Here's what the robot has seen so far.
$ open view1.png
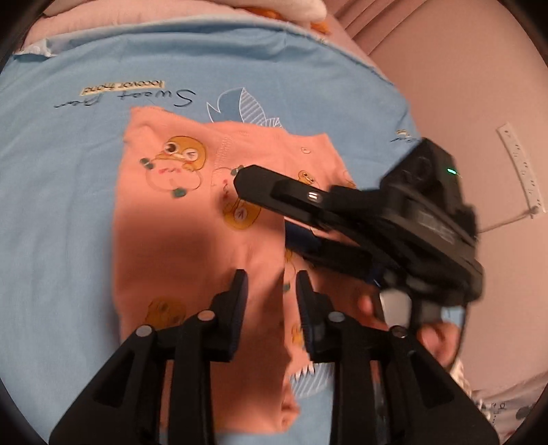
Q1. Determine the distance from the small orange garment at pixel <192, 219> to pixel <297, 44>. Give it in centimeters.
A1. Straight line: 33.0 centimeters.

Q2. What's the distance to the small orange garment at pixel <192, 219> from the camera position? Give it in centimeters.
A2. Around 13.1 centimeters.

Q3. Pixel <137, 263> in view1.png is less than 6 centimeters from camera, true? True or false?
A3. false

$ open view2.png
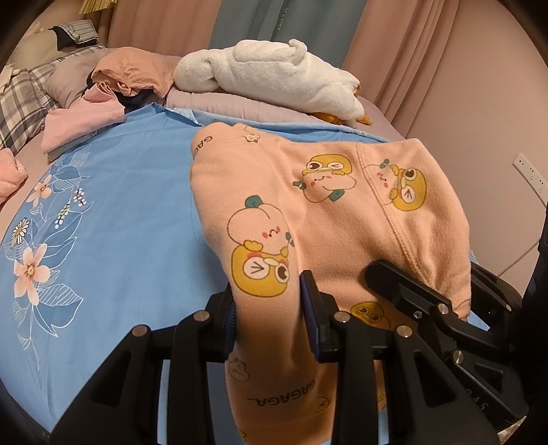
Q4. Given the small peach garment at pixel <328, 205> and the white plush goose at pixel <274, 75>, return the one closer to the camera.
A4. Going with the small peach garment.

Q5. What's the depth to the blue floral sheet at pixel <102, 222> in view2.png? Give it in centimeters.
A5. 23.7 centimeters, roughly.

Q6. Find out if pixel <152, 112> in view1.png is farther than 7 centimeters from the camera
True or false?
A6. true

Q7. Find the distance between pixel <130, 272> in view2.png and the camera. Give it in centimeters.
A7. About 20.9 centimeters.

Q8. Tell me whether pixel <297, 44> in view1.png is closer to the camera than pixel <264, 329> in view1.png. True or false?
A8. false

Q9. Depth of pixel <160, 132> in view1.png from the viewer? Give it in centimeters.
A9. Maybe 14.9 centimeters.

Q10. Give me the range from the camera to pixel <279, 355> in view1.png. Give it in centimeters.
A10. I'd estimate 12.4 centimeters.

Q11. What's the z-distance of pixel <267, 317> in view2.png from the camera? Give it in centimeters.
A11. Roughly 8.3 centimeters from the viewpoint.

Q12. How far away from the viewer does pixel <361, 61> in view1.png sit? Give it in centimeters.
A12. 36.3 centimeters from the camera.

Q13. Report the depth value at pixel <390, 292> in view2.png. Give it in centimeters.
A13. Its depth is about 8.9 centimeters.

